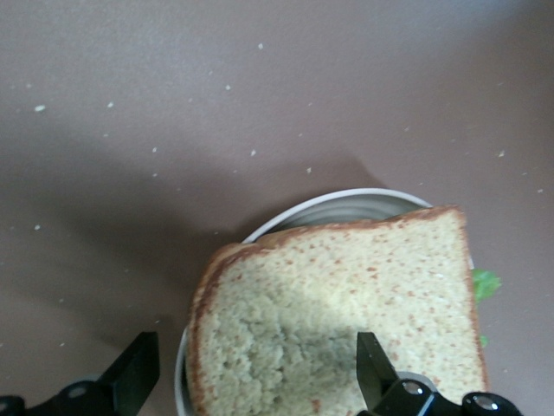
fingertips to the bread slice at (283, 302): 2.6 centimetres
